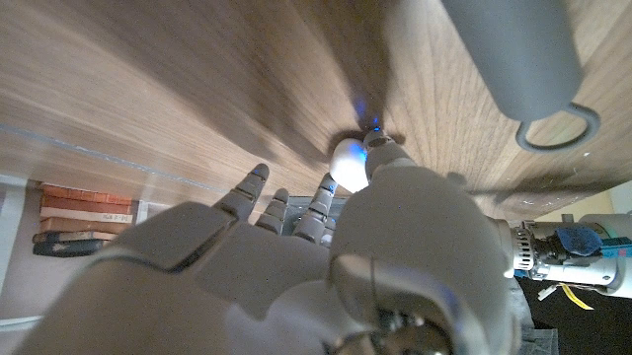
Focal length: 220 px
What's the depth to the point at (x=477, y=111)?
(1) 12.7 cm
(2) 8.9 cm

1

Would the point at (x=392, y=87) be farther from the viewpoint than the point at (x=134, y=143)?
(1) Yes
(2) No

2

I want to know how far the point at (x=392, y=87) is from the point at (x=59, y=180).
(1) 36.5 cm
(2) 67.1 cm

1

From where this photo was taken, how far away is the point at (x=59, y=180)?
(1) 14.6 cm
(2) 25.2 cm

2

